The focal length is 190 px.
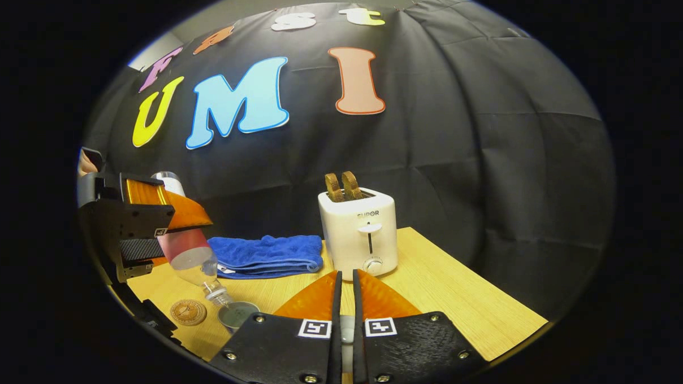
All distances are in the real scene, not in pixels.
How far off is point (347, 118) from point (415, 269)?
0.470m

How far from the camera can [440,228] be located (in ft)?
1.663

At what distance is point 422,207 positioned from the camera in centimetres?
53.2

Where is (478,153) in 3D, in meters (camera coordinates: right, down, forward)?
(0.390, -0.126, 0.403)

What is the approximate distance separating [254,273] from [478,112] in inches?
29.42

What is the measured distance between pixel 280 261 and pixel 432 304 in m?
0.306

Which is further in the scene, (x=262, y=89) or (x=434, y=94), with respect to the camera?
(x=434, y=94)

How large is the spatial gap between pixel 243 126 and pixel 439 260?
621 millimetres

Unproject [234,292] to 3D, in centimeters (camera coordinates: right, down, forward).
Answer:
(-21.1, 22.2, 25.7)

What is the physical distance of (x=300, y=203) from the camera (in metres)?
0.507

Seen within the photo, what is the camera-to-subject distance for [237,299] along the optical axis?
238 millimetres

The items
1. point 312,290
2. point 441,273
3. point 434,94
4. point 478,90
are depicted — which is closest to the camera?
point 312,290

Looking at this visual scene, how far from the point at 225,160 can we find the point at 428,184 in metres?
0.614

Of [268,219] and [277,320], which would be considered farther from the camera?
[268,219]

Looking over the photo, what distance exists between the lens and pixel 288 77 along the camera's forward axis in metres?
0.436

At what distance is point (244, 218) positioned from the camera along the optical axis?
1.589 ft

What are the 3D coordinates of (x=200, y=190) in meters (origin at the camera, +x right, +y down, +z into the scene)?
(-0.436, -0.007, 0.442)

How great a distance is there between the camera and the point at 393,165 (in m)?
0.533

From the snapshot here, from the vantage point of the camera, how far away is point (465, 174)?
44.2 centimetres

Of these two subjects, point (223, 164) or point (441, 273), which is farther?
point (223, 164)

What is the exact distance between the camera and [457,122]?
433mm

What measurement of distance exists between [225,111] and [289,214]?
0.413 m

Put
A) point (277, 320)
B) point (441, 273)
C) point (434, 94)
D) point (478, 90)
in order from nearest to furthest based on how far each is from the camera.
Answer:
point (277, 320) < point (441, 273) < point (478, 90) < point (434, 94)
